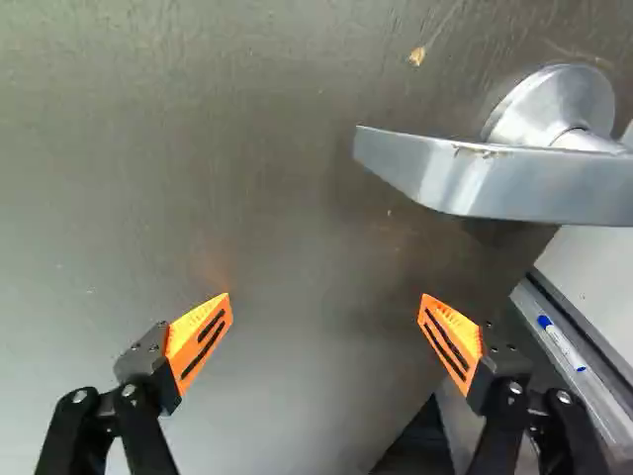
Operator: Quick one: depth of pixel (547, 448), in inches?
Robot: That's 3.7 in.
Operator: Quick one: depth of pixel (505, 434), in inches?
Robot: That's 3.4 in.
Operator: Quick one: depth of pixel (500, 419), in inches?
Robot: That's 3.6 in.
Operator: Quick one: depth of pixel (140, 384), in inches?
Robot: That's 4.0 in.
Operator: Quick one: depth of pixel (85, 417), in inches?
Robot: That's 3.5 in.
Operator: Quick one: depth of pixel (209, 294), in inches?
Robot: That's 8.0 in.
